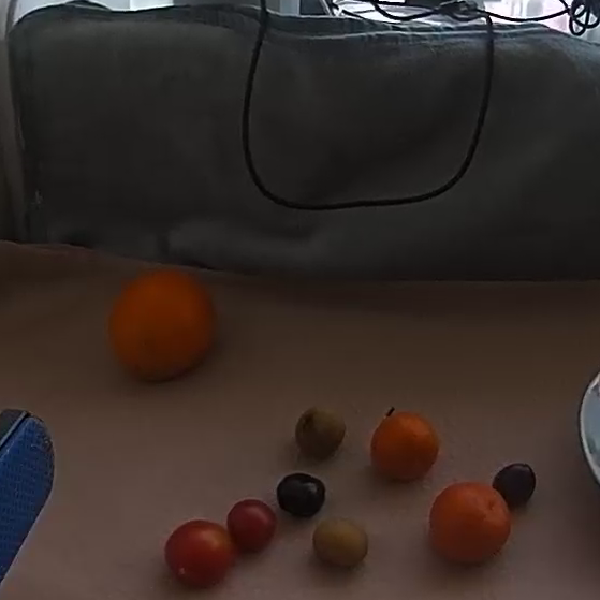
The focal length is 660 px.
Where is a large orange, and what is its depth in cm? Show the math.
Location: (162, 316)
Edge pixels: (137, 277), (184, 371)
Apparent size = sqrt((184 - 137)**2 + (371 - 277)**2) = 105 px
True size ~ 6.5 cm
Depth = focal length * true size / apparent size = 660 * 6.5 / 105 = 40.9 cm
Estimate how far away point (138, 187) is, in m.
0.472
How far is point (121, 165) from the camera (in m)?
0.464
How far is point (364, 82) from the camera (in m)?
0.413
